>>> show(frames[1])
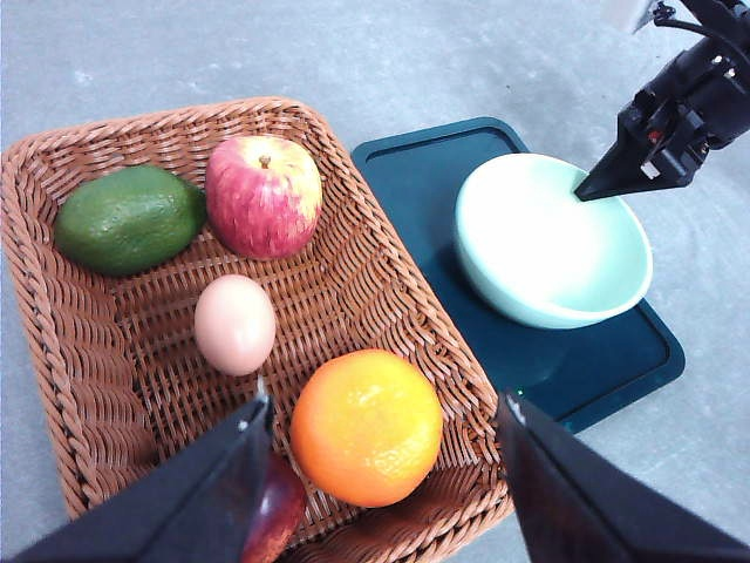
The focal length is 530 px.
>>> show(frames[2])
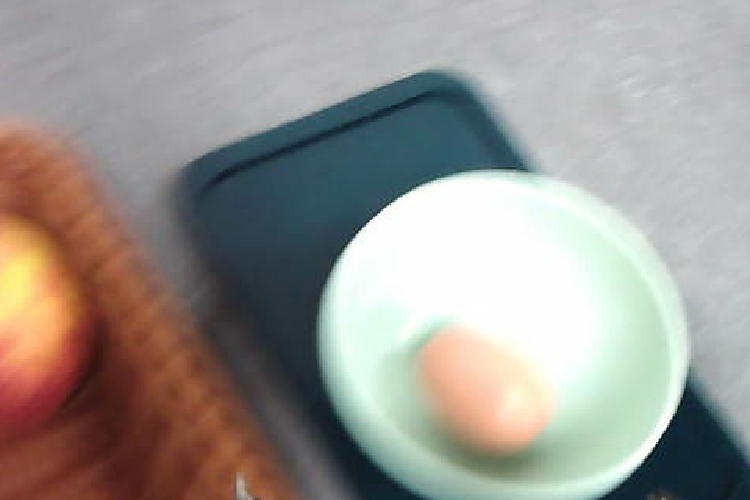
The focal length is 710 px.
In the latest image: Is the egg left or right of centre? Right.
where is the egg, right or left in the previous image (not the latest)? Left.
